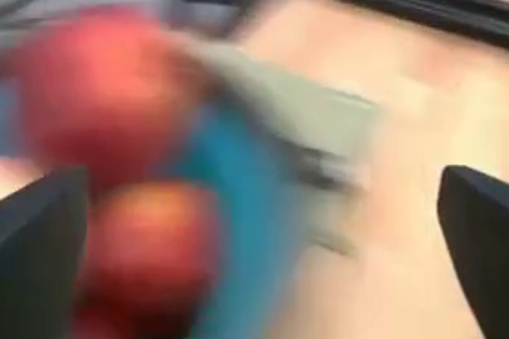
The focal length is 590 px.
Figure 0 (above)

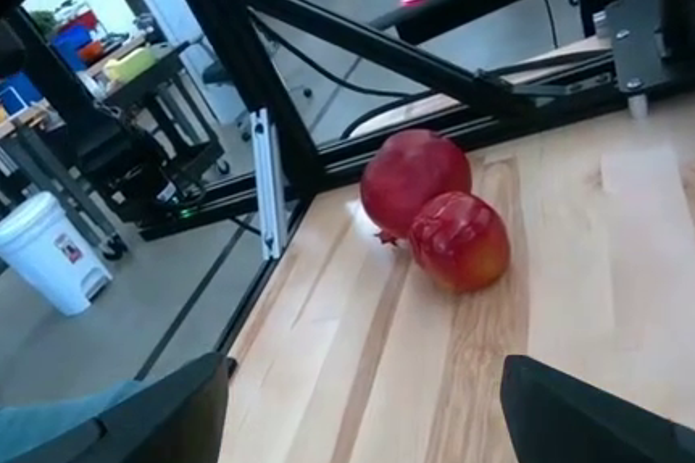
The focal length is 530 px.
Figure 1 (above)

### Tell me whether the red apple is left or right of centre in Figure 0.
left

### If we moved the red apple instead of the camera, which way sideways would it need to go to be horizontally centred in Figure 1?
left

